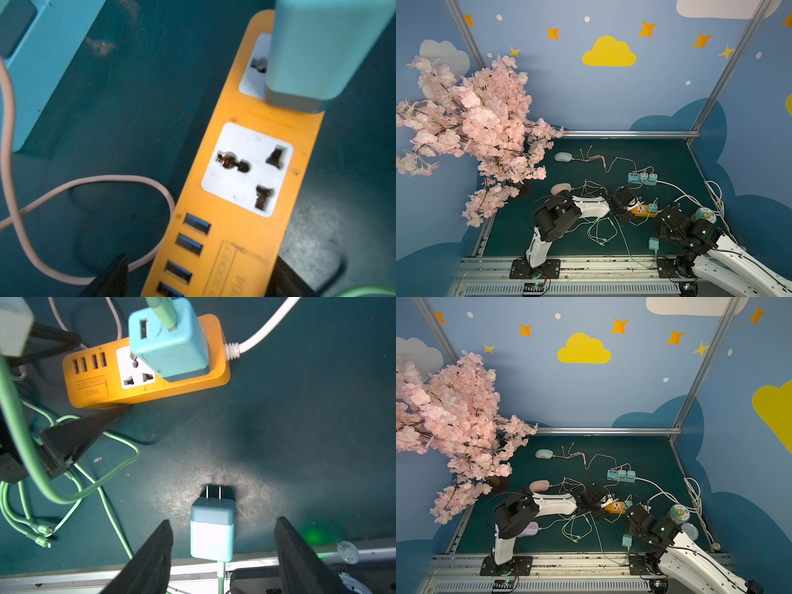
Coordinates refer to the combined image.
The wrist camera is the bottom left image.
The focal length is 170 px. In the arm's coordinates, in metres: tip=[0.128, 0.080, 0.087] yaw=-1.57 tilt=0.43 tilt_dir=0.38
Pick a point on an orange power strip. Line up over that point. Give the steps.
Orange power strip: at (97, 392)
Spot straight below the gripper: (233, 481)
Offset right in the image ~ -0.127 m
Offset up in the image ~ 0.084 m
Image right, in the arm's axes = (cos(yaw), sin(yaw)) = (cos(-1.57), sin(-1.57)) = (0.001, -1.000)
Image up, in the arm's axes = (-sin(yaw), cos(yaw)) = (1.000, 0.001)
Move = offset right * image right + offset up * image up = -0.127 * (0.001, -1.000) + 0.084 * (1.000, 0.001) = (0.084, 0.127) m
Goal = tip + move = (0.128, 0.080) + (0.084, 0.127) = (0.212, 0.207) m
Length of the move = sqrt(0.084**2 + 0.127**2) = 0.152 m
Lined up before moving (within 0.02 m)? 0.152 >= 0.02, so no
